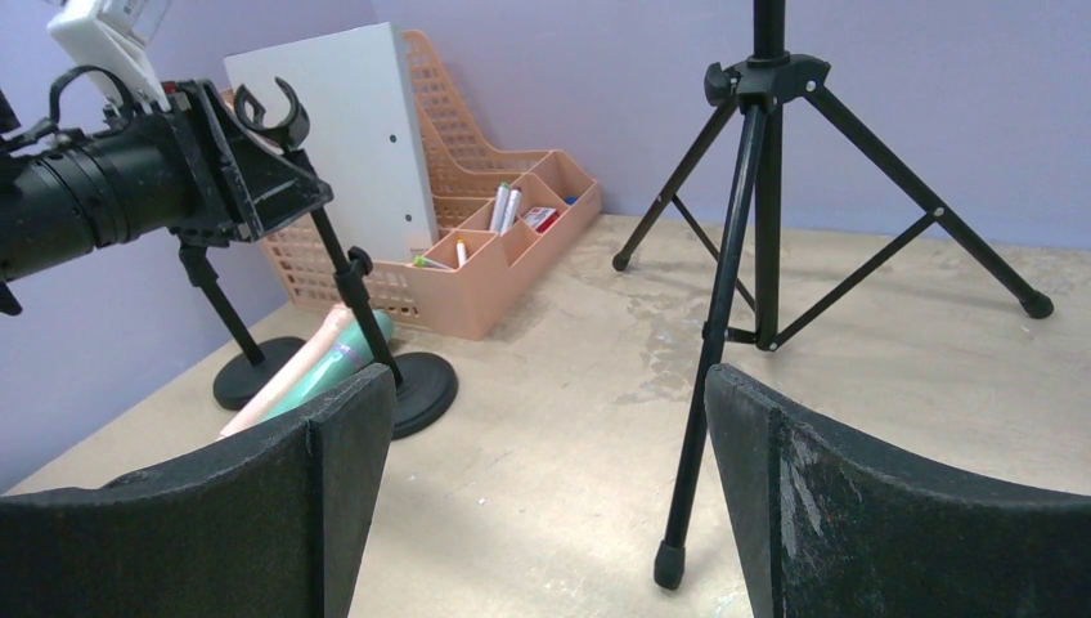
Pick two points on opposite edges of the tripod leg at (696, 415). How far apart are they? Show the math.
Physical size ≈ 30.2 cm
Edge pixels: (665, 587), (753, 106)
Size in pixels = √((753 − 665)² + (587 − 106)²) = 489 px
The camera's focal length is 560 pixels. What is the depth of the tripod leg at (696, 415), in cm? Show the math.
Depth = focal length × physical size ÷ size in pixels = 560 × 30.2 ÷ 489 = 34.6 cm
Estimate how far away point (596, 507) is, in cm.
40.5
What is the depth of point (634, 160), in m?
0.766
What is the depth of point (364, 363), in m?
0.584
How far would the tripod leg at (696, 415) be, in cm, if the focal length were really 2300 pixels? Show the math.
Depth = focal length × physical size ÷ size in pixels = 2300 × 30.2 ÷ 489 = 142.0 cm
